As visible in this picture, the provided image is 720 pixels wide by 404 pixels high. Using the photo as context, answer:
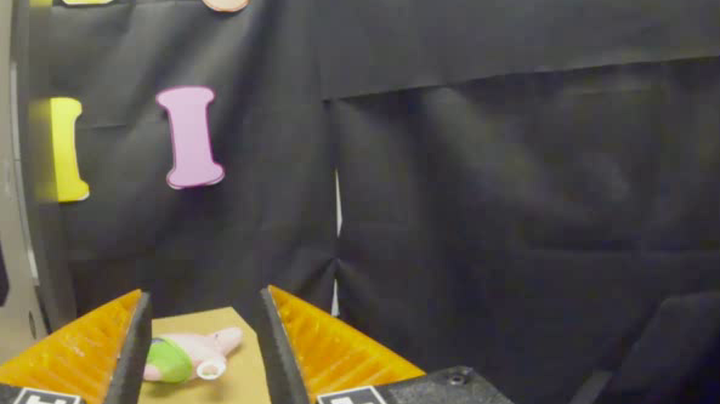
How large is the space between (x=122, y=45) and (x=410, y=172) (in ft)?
2.907

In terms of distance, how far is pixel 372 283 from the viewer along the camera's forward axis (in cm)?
122.8

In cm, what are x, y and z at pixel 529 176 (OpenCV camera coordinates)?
(39.7, -4.4, 83.2)

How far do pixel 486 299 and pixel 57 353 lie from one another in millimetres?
1006

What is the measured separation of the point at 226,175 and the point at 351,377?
104.3cm

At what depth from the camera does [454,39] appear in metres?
0.854

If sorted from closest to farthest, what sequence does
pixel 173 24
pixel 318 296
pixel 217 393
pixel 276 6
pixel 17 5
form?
1. pixel 17 5
2. pixel 217 393
3. pixel 173 24
4. pixel 276 6
5. pixel 318 296

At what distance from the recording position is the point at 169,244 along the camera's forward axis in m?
0.990

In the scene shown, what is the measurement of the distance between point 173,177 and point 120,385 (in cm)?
100.1

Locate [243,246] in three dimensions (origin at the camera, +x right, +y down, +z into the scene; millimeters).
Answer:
(-339, 156, 1128)

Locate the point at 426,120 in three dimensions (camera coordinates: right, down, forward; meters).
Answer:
(0.179, -0.220, 0.973)

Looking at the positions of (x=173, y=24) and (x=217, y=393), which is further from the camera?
(x=173, y=24)

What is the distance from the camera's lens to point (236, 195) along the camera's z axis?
108.8cm

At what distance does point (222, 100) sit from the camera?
101.5 centimetres

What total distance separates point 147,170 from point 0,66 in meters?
0.707

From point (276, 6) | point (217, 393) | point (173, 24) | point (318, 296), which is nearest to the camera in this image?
point (217, 393)

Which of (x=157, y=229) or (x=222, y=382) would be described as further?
(x=157, y=229)

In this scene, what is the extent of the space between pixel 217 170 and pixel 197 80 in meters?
0.299

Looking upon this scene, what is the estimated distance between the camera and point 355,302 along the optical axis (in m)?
1.303

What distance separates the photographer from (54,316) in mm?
399

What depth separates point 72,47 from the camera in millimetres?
738

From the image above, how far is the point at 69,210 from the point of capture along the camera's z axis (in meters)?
0.801

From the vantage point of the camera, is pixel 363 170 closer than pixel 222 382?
No
